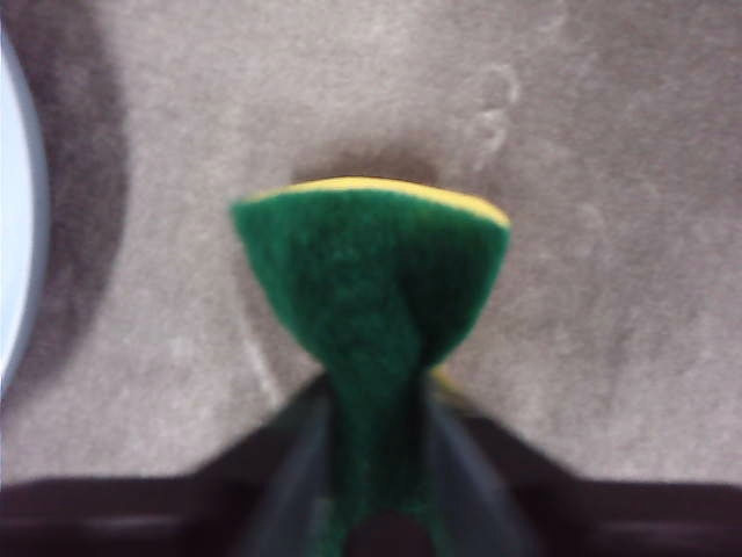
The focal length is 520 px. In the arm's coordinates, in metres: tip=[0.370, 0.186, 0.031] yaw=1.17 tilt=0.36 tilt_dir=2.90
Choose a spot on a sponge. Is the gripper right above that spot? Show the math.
Sponge: pixel (377, 269)
Going straight down, the gripper lands at: (379, 377)
Offset right in the picture ≈ -0.001 m
Offset up in the picture ≈ 0.028 m
Picture right, in the arm's axes = (cos(yaw), sin(yaw)) = (cos(1.17), sin(1.17)) = (0.390, 0.921)
Picture up, in the arm's axes = (-sin(yaw), cos(yaw)) = (-0.921, 0.390)
Move = offset right × picture right + offset up × picture up = -0.001 × (0.390, 0.921) + 0.028 × (-0.921, 0.390) = (-0.026, 0.010) m
New position = tip + move = (0.370, 0.186) + (-0.026, 0.010) = (0.344, 0.196) m
Length of the move = √((-0.026)² + 0.010²) = 0.028 m
Lined up (within 0.02 m)? 0.028 ≥ 0.02, so no
